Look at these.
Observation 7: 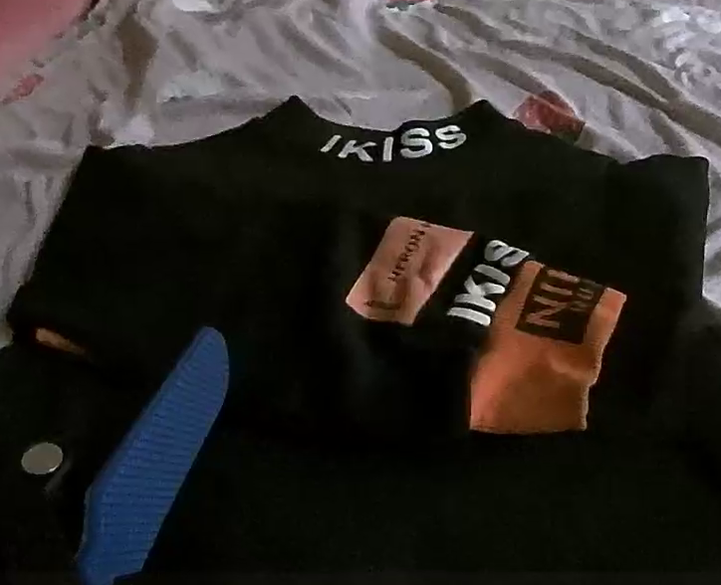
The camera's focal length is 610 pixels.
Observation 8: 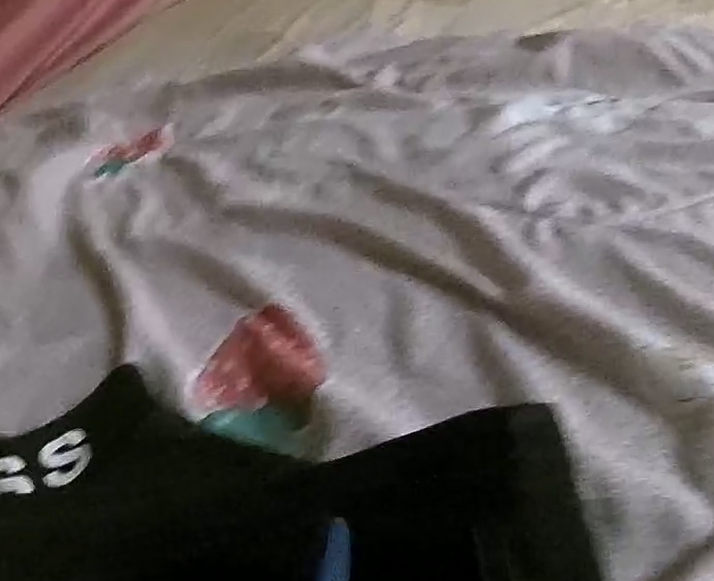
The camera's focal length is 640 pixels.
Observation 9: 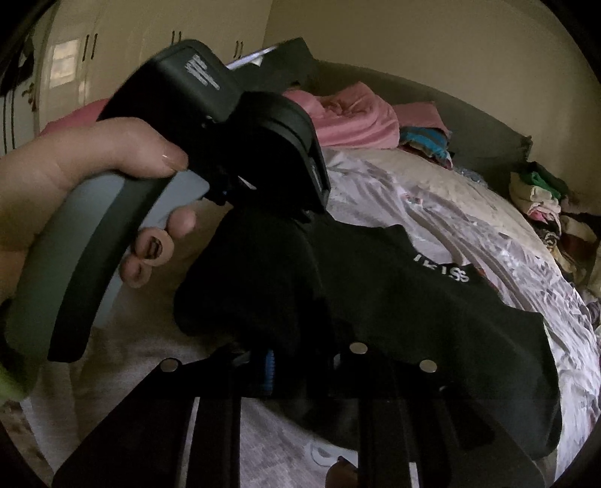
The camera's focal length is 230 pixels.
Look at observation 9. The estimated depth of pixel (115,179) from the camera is 2.5 inches.
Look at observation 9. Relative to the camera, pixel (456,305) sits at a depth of 7.5 inches.
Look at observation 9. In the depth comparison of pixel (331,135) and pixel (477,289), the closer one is pixel (477,289).
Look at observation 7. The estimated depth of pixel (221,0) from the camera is 26.4 inches.
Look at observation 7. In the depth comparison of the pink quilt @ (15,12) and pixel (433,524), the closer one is pixel (433,524).
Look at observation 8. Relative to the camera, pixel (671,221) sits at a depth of 9.5 inches.
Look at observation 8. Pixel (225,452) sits 7.0 inches from the camera.
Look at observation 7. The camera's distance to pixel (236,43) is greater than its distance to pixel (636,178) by 8.5 inches.
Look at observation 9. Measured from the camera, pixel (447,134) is 50.2 inches away.
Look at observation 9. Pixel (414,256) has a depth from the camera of 10.2 inches.
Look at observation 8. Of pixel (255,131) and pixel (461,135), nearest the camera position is pixel (461,135).
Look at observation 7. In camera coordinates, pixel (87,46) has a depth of 25.3 inches.
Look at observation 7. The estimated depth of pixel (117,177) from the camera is 15.1 inches.
